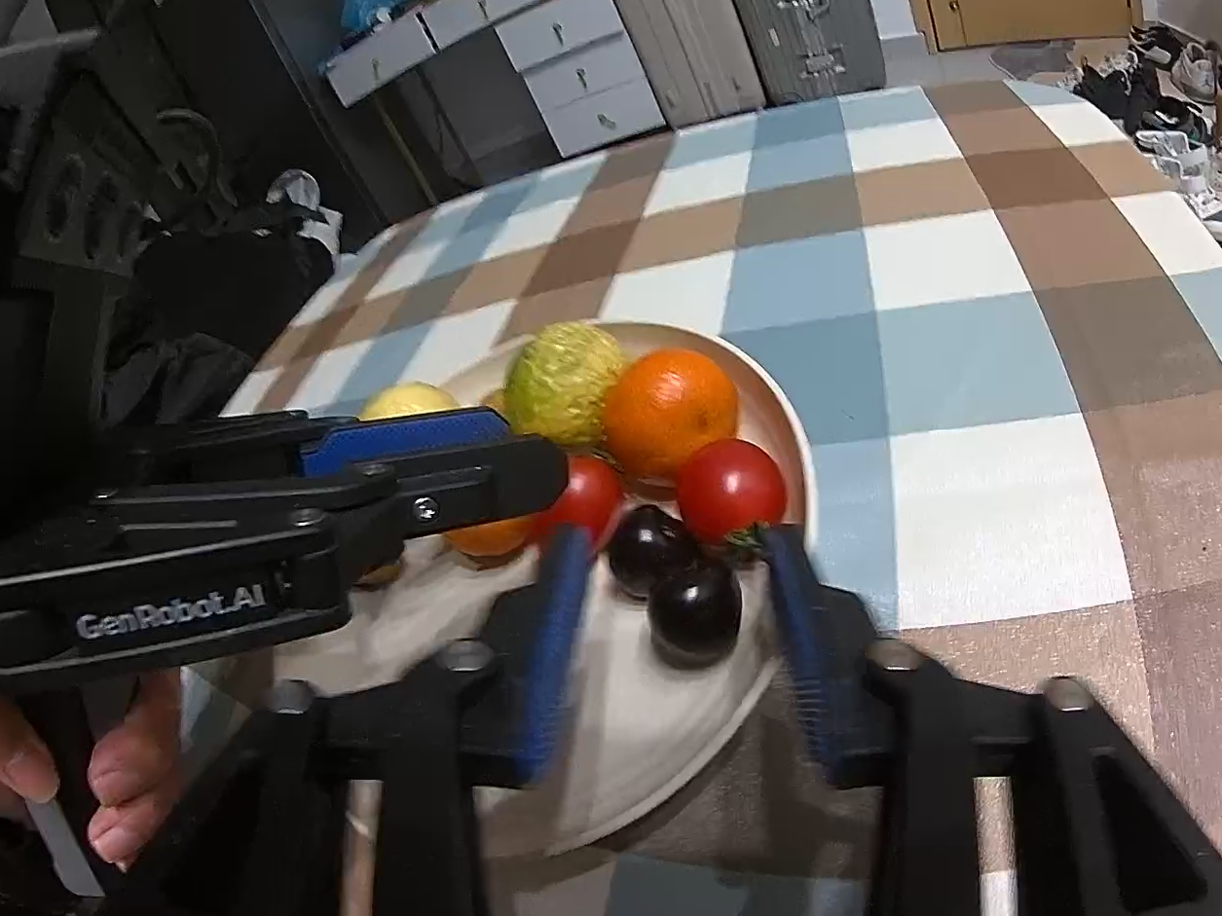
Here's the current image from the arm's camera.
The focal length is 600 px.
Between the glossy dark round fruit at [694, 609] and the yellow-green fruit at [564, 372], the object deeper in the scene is the yellow-green fruit.
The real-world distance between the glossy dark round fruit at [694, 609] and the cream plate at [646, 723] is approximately thirty-seven millimetres.
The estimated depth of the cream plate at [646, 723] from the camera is one hundred forty millimetres.
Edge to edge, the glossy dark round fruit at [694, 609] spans twenty-two millimetres.
